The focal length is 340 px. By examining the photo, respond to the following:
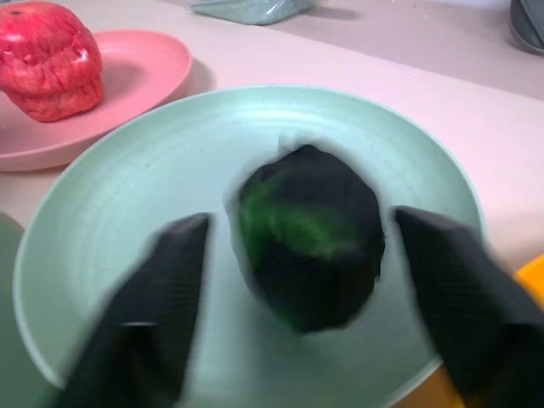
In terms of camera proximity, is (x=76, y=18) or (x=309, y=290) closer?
(x=309, y=290)

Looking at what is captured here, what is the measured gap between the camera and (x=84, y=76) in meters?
0.241

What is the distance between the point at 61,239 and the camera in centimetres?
15.4

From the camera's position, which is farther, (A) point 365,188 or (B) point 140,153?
(B) point 140,153

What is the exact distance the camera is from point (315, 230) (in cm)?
8.1

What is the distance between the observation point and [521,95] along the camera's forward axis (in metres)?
0.241

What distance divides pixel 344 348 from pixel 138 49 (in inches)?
12.81

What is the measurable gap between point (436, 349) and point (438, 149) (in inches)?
4.60

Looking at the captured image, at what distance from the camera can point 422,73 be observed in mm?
275

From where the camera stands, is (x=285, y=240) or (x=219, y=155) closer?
(x=285, y=240)

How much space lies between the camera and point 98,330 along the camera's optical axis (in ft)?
0.200

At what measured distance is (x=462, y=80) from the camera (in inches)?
10.31

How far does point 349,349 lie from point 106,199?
0.474 ft

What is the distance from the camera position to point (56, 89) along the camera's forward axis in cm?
23.2

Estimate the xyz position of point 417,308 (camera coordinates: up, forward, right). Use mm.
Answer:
(-27, 86, 38)

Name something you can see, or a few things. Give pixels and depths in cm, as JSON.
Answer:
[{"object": "dark green-and-black ball", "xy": [307, 238], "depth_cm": 8.1}]

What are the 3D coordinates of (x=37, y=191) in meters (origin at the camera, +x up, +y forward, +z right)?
(0.007, 0.201, -0.139)

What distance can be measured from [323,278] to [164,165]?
14.9cm
